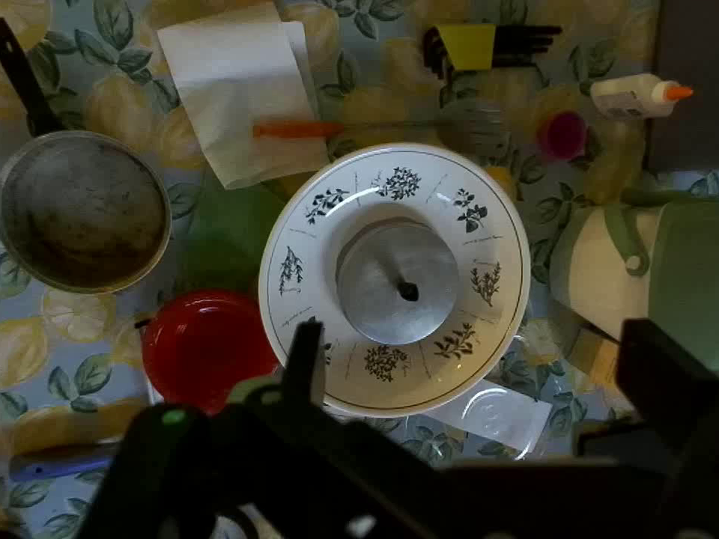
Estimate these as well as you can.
Where in the image can you see an orange-handled utensil? It may not be in the frame, in which case answer "can't see it".
Answer: column 296, row 128
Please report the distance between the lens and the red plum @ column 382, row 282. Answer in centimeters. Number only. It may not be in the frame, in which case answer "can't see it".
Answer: can't see it
Locate a bowl with one point. It may not be in the frame, in which case answer "can't see it".
Answer: column 502, row 224
